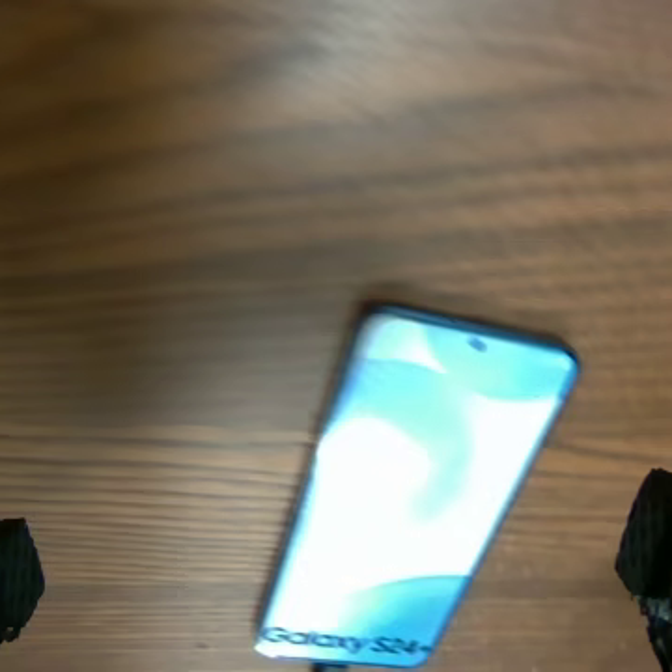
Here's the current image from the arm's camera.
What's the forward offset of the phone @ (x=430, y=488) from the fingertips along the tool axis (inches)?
Approx. 3.8 inches
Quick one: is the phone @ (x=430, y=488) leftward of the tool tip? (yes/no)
No
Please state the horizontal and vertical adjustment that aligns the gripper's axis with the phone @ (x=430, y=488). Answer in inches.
Right 1.7 inches and down 2.7 inches
